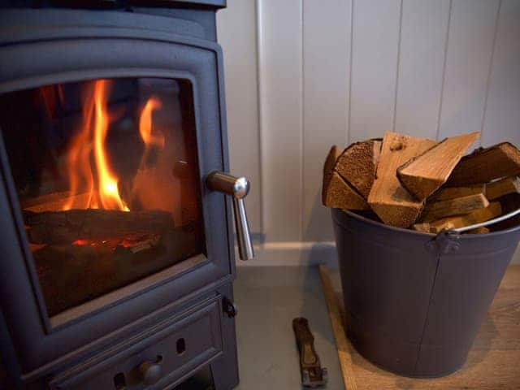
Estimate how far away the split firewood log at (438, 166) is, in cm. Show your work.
Endpoints: (402, 186), (479, 133)
Real size ≈ 17.6 cm
Size in the image = √((479 − 402)² + (186 − 133)²) = 93 px
Focal length ≈ 410 px
Depth = focal length × real size / size in the image = 410 × 17.6 / 93 = 77.6 cm
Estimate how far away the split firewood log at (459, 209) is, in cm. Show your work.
Endpoints: (421, 214), (488, 201)
Real size ≈ 13.4 cm
Size in the image = √((488 − 421)² + (214 − 201)²) = 68 px
Depth = focal length × real size / size in the image = 410 × 13.4 / 68 = 80.8 cm
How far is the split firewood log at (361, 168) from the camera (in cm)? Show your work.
Endpoints: (376, 138), (364, 198)
Real size ≈ 13.0 cm
Size in the image = √((376 − 364)² + (198 − 138)²) = 61 px
Depth = focal length × real size / size in the image = 410 × 13.0 / 61 = 87.4 cm
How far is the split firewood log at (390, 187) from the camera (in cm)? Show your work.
Endpoints: (409, 135), (389, 225)
Real size ≈ 18.3 cm
Size in the image = √((409 − 389)² + (225 − 135)²) = 92 px
Depth = focal length × real size / size in the image = 410 × 18.3 / 92 = 81.6 cm
